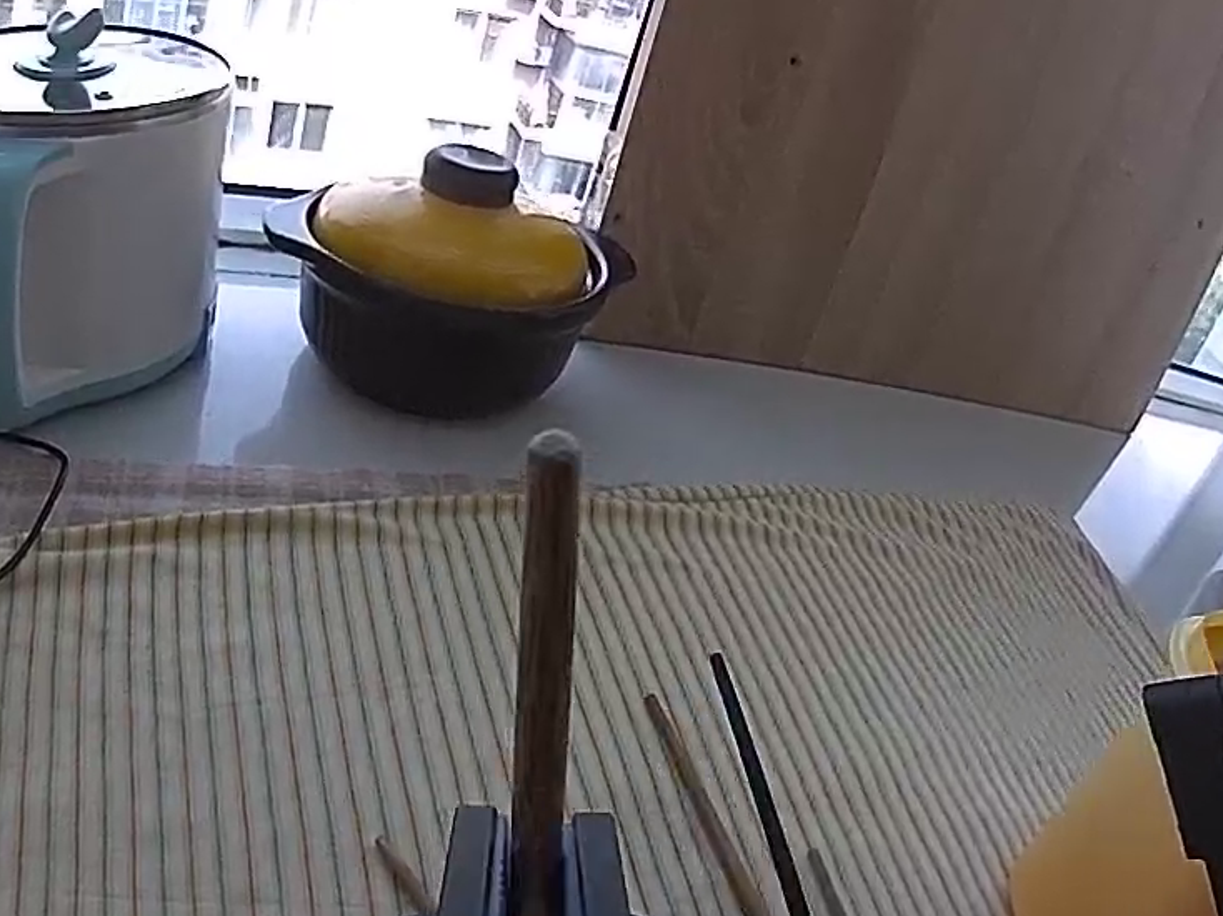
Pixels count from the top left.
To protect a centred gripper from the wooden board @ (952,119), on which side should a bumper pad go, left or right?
right
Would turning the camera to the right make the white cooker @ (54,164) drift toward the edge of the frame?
yes
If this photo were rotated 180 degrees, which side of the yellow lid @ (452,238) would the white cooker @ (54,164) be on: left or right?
right
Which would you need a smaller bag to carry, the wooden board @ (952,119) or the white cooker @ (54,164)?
the white cooker
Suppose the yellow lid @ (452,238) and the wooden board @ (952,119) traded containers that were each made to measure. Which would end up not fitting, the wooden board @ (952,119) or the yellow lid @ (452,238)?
the wooden board
